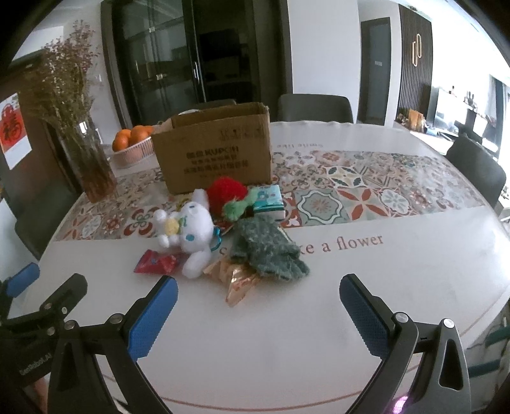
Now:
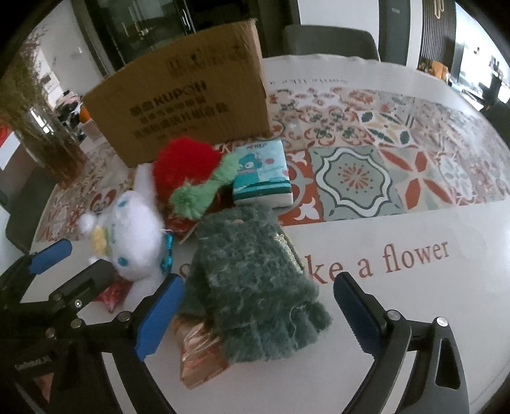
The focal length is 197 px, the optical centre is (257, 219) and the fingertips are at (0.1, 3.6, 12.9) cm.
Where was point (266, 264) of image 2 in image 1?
[275, 236]
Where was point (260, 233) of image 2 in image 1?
[270, 225]
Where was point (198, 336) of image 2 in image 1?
[240, 269]
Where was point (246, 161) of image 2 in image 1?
[260, 194]
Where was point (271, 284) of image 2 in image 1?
[278, 243]
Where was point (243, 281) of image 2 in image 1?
[265, 240]
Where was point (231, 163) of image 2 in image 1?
[253, 194]
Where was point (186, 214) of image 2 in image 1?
[230, 216]
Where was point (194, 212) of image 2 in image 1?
[234, 216]
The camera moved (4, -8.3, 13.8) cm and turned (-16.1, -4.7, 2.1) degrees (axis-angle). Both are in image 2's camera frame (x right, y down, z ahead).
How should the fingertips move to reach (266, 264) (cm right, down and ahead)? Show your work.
In image 1: (275, 236)
Lens distortion: small
With the camera's turn undone = (275, 236) rotated by (16.1, 4.7, -2.1) degrees = (292, 179)
Shift in y = 179 − 264 = -85 px
Pixels from centre = 179 − 219 = -40 px
Depth = (focal length × move down − pixels from centre × move ahead) ÷ shift = (197 × (-8.3) − (-40) × 13.8) ÷ (-85) = (-1635.1 − (-552)) ÷ (-85) = -1083.1 ÷ (-85) = 12.7 cm
Right of the camera = (x − centre x) × depth ÷ focal length = (266 − 257) × 12.7 ÷ 197 = 0.6 cm
Down from the camera = (y − centre y) × depth ÷ focal length = (264 − 219) × 12.7 ÷ 197 = 2.9 cm
Offset = (right, down, depth) − fingertips = (0.6, 2.9, 12.7) − (0.1, 3.6, 12.9) = (0.5, -0.7, -0.2) cm
Would closing now pinch that exact spot? yes
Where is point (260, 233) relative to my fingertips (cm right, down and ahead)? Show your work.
In image 1: (270, 225)
Lens distortion: small
With the camera's turn undone = (270, 225) rotated by (16.1, 4.7, -2.1) degrees = (286, 168)
Shift in y = 168 − 233 = -65 px
Pixels from centre = 168 − 219 = -51 px
Depth = (focal length × move down − pixels from centre × move ahead) ÷ shift = (197 × (-8.3) − (-51) × 13.8) ÷ (-65) = (-1635.1 − (-703.8)) ÷ (-65) = -931.3 ÷ (-65) = 14.3 cm
Right of the camera = (x − centre x) × depth ÷ focal length = (260 − 257) × 14.3 ÷ 197 = 0.2 cm
Down from the camera = (y − centre y) × depth ÷ focal length = (233 − 219) × 14.3 ÷ 197 = 1.0 cm
Offset = (right, down, depth) − fingertips = (0.2, 1.0, 14.3) − (0.1, 3.6, 12.9) = (0.1, -2.6, 1.4) cm
Would closing now pinch that exact spot? no
